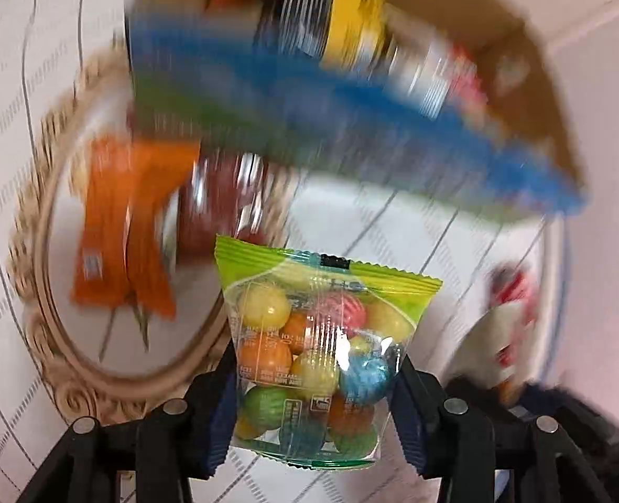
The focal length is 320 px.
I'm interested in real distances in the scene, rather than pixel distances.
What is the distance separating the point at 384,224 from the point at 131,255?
0.595 ft

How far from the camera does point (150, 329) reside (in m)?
0.18

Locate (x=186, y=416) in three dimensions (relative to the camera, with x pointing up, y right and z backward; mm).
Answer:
(-44, -33, -73)

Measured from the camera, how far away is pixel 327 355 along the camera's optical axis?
9.6 cm

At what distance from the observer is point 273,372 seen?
96 millimetres

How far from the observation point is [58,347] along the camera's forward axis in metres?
0.15

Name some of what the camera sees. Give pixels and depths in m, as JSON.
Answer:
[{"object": "green top seal", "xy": [332, 264], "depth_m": 0.100}]

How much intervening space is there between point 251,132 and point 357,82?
7.8cm

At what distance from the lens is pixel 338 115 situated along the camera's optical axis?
149 millimetres

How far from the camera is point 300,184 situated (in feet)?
0.73

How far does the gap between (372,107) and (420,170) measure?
0.08 meters

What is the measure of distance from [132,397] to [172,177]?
0.480ft

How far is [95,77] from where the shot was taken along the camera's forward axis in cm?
17.1

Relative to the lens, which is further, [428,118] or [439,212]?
[439,212]

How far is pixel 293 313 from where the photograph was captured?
98mm

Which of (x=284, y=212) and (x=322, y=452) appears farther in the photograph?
(x=284, y=212)

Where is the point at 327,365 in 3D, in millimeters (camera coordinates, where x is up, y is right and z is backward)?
(-35, 5, -96)

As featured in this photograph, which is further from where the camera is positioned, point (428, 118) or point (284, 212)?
point (284, 212)
